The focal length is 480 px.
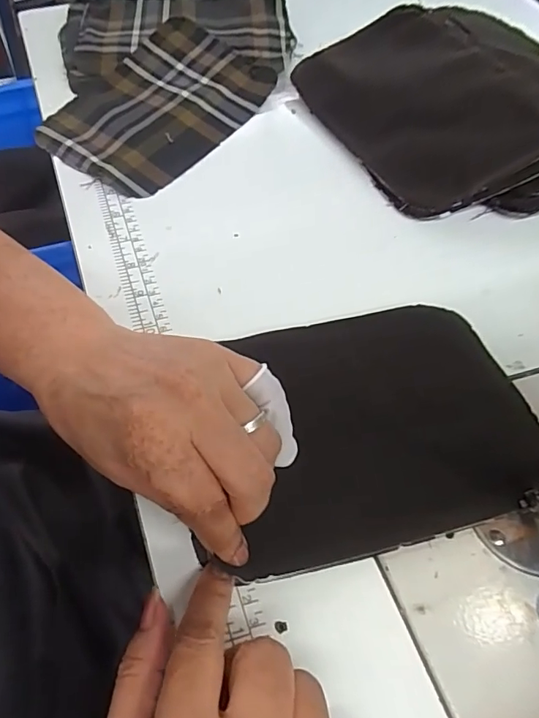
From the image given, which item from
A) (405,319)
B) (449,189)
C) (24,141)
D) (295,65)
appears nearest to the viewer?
(405,319)

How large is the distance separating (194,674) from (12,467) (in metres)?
0.29

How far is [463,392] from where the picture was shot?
0.30 m

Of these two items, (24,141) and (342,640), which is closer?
(342,640)

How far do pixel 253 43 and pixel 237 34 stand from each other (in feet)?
0.06

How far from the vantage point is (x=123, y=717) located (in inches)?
6.83

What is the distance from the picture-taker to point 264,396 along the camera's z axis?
223 mm

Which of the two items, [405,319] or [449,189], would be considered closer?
[405,319]

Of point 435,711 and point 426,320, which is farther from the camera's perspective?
point 426,320

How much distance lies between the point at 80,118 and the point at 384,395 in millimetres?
328

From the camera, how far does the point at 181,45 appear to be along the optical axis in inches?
17.30

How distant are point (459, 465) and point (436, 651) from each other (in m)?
0.09

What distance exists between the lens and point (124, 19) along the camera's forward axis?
1.494 ft

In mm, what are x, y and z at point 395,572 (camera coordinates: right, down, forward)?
(56, 104, 248)

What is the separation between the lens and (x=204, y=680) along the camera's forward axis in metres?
0.17

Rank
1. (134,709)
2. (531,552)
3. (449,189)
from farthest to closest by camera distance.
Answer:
(449,189) > (531,552) > (134,709)

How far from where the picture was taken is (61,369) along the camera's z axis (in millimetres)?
206

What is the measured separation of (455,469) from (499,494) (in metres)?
0.02

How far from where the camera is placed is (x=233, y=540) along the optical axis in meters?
0.21

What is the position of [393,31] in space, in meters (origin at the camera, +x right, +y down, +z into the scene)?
(0.095, -0.275, 0.443)

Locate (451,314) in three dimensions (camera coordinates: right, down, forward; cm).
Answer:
(10.8, -2.7, 33.6)

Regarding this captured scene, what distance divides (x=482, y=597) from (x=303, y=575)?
84mm

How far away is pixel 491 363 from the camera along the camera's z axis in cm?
32.4
